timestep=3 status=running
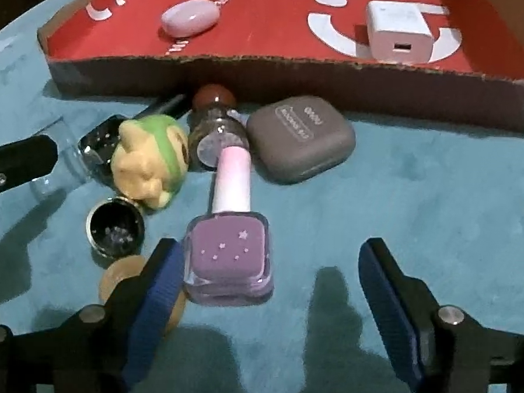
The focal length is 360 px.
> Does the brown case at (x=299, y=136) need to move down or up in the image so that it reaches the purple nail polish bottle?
Down.
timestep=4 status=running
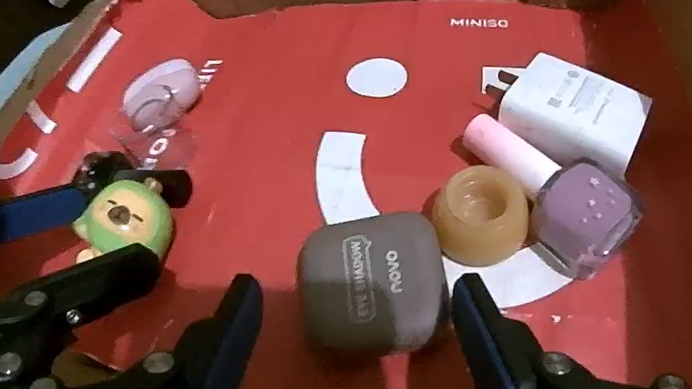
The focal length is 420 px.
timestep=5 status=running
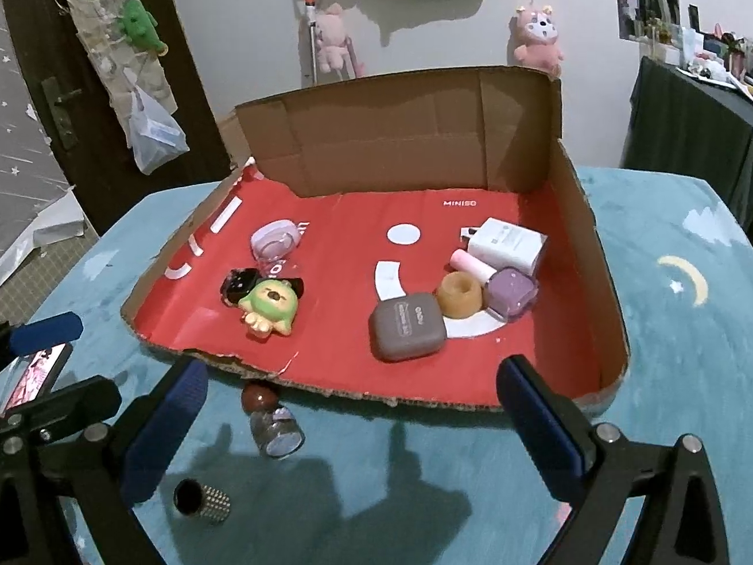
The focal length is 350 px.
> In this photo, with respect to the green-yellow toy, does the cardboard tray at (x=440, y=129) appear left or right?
Right.
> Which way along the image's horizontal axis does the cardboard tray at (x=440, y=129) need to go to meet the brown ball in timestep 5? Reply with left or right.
Left.
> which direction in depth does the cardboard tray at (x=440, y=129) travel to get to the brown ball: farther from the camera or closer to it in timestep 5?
Closer.
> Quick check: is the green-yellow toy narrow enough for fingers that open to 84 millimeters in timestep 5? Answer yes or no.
Yes.
